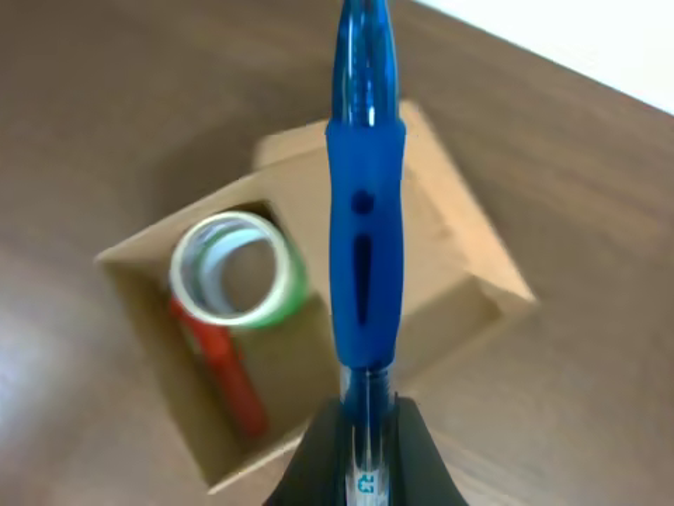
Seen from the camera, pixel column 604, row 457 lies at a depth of 15.4 in.
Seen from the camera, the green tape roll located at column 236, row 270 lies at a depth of 17.4 in.
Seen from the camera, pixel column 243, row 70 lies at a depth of 18.8 in.
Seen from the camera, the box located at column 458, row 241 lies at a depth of 15.1 in.
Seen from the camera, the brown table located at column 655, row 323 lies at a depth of 16.0 in.
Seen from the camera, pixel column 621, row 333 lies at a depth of 16.1 in.
